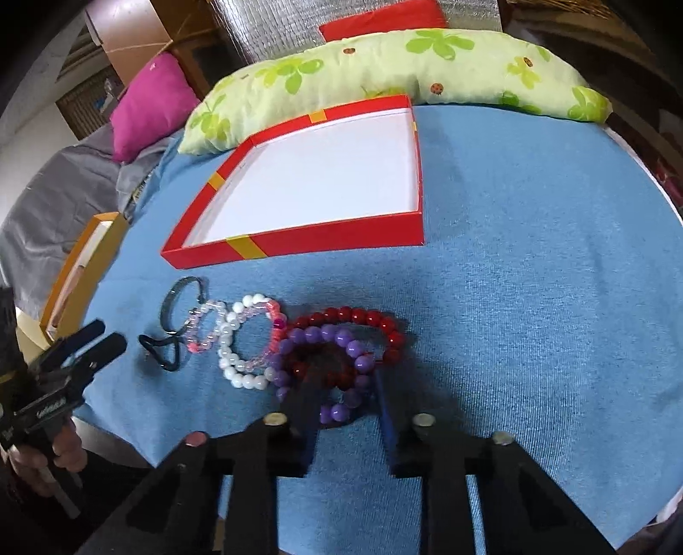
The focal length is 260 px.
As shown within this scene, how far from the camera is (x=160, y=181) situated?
52.4 cm

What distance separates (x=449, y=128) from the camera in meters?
0.250

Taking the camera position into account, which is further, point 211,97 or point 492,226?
point 211,97

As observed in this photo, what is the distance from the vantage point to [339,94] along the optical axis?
30.6 cm

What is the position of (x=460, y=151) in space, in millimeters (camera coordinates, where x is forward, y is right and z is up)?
(220, 118, 154)

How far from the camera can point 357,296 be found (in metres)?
0.167

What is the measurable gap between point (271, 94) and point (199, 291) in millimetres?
349

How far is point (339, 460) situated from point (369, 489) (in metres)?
0.023

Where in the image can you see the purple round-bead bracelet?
(337, 367)

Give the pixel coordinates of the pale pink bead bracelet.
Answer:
(201, 329)

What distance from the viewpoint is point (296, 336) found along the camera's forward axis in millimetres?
144

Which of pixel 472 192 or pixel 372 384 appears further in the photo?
pixel 472 192

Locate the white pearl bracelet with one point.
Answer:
(239,354)

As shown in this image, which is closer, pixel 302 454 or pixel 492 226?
pixel 302 454

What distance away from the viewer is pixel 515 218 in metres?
0.162

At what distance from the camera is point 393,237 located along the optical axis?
0.556ft

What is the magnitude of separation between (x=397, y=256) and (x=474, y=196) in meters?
0.090

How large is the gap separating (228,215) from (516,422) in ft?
1.052

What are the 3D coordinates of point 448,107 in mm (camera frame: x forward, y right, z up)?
(283, 149, 282)

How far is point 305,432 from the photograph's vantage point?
0.075 metres

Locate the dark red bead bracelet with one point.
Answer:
(367,322)
